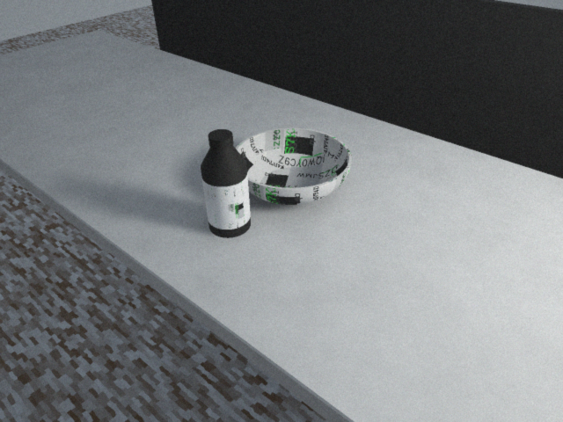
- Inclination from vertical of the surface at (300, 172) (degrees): 89 deg
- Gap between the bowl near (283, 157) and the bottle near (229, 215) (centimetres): 1.2cm
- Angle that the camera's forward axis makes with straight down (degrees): 53 deg
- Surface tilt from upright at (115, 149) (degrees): 90 deg
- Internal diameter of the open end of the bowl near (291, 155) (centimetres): 17.2cm
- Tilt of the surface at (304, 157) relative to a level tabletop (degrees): 39 deg
